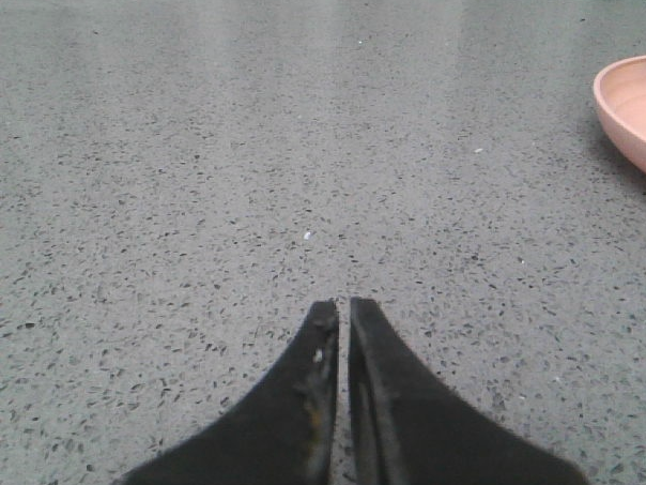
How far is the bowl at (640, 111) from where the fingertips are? 11.3 in
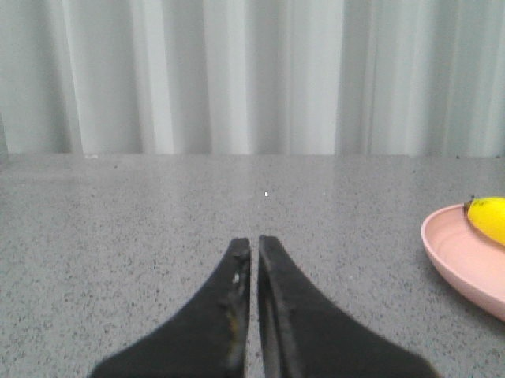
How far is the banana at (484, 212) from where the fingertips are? 12.1 in
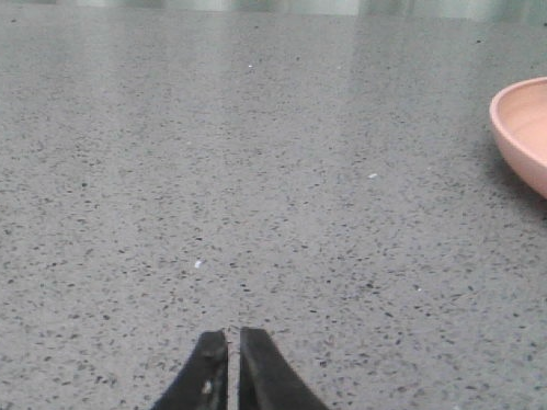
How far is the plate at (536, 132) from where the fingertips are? 11.4 in
